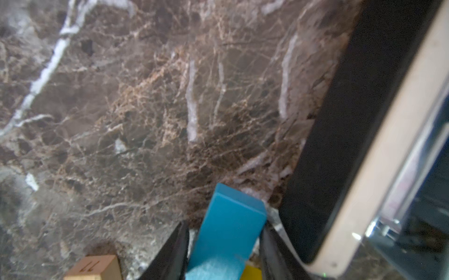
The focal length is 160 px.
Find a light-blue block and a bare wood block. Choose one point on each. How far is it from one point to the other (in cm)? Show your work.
Light-blue block: at (236, 214), depth ≈ 8.0 cm
Bare wood block: at (95, 267), depth ≈ 9.8 cm
Gap in the image plane ≈ 9.4 cm
Depth gap = 9.8 − 8.0 = 1.8 cm
Total distance = √(gap in the image plane² + depth gap²) = √(9.4² + 1.8²) = 9.6 cm
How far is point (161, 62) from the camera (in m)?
0.09
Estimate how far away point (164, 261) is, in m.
0.06
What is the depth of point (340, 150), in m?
0.06
